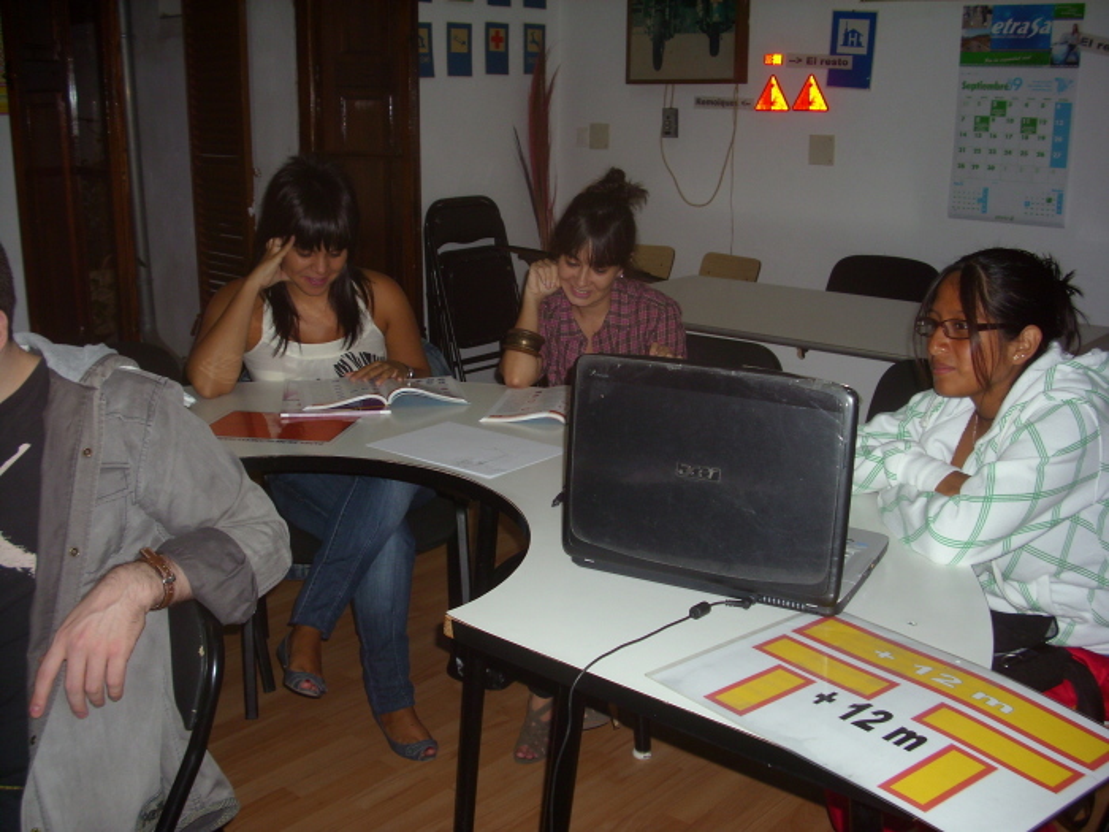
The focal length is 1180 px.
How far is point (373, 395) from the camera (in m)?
2.397
